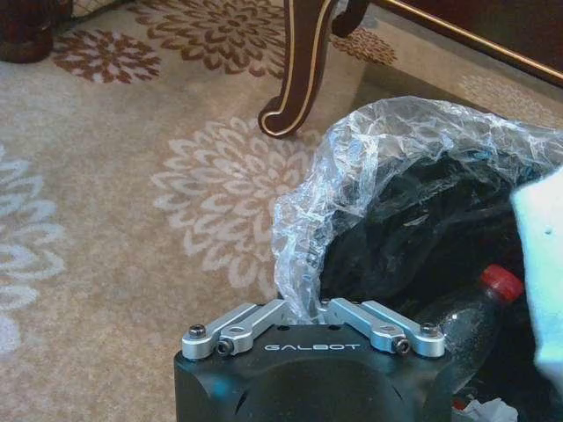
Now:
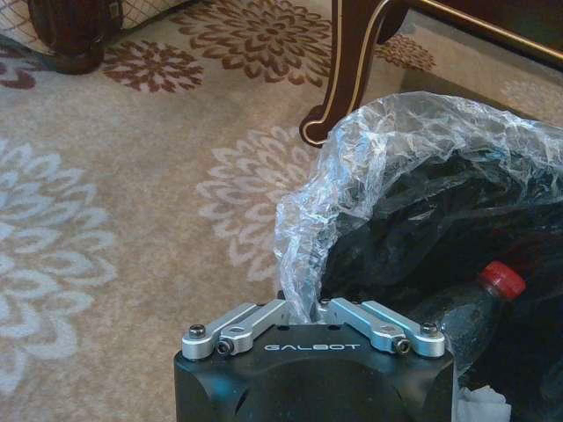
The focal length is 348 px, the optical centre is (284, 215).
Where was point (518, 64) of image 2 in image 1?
[475, 59]
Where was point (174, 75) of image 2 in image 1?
[130, 65]
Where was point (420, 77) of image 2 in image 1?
[381, 70]
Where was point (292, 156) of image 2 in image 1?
[251, 146]
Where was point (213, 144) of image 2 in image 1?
[169, 136]
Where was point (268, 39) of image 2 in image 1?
[230, 30]
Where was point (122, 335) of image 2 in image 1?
[70, 328]
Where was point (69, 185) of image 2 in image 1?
[13, 178]
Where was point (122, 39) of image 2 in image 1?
[74, 27]
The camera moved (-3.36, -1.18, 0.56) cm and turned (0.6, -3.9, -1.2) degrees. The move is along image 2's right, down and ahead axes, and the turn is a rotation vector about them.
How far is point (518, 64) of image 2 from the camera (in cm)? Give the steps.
Match in image 1: (475, 59)
Lens distortion: small
With the camera's turn undone = (475, 59) rotated by (-0.6, 3.9, 1.2) degrees = (509, 61)
Shift in x = 509 − 518 = -9 px, too small to triangulate
Depth ≈ 147.5 cm
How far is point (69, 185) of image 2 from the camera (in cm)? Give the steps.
Match in image 1: (13, 178)
Lens distortion: small
With the camera's turn undone = (13, 178) rotated by (-0.6, 3.9, 1.2) degrees = (50, 178)
Shift in x = 50 − 69 = -19 px
Pixels from centre = 50 − 284 = -234 px
Depth = (focal length × move right − pixels from centre × move ahead) ÷ shift = (348 × (-3.36) − (-234) × 0.56) ÷ (-19) = (-1169.28 − (-131.04)) ÷ (-19) = -1038.24 ÷ (-19) = 54.6 cm
